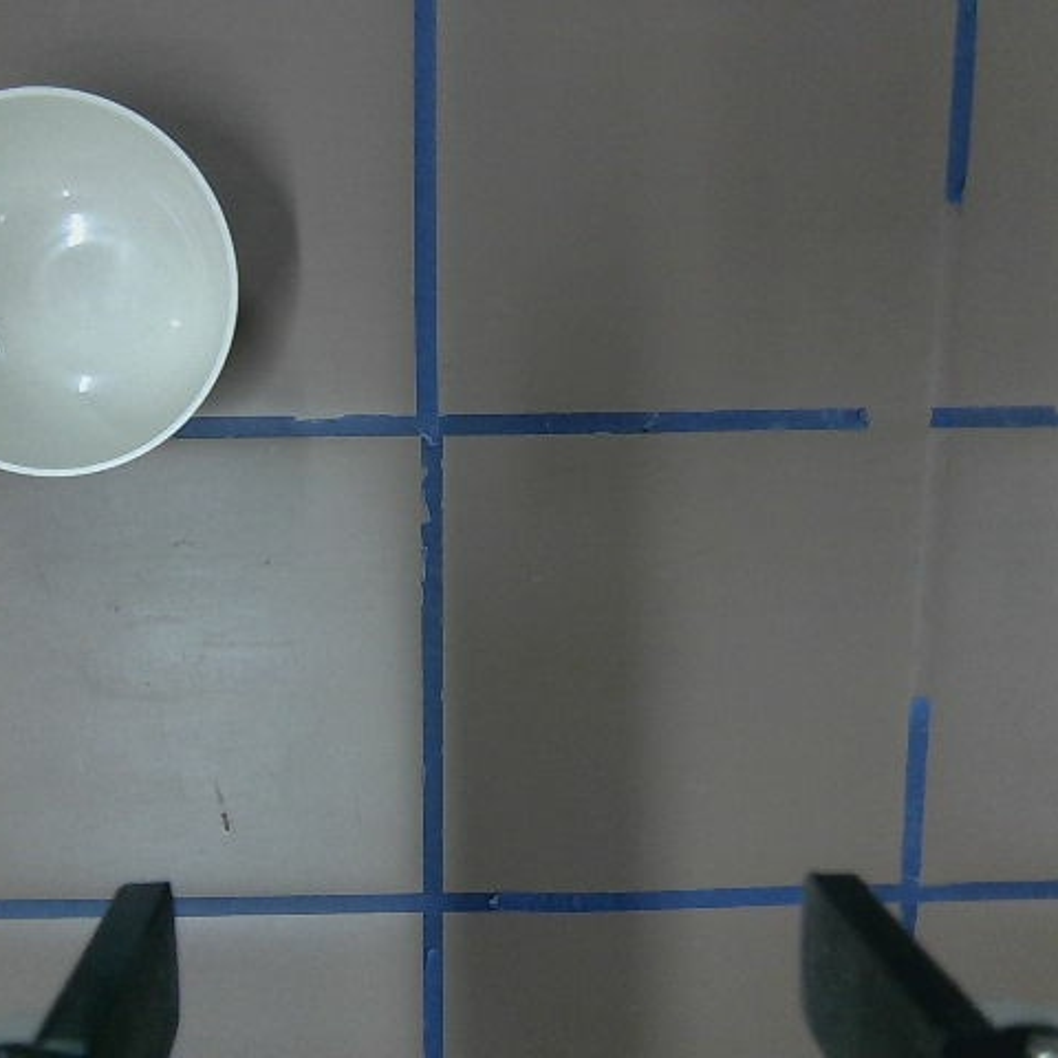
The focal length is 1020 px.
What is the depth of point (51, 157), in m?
0.437
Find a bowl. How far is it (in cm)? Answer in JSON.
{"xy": [47, 281], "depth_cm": 47.1}
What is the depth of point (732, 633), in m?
0.497
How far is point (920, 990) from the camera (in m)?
0.112
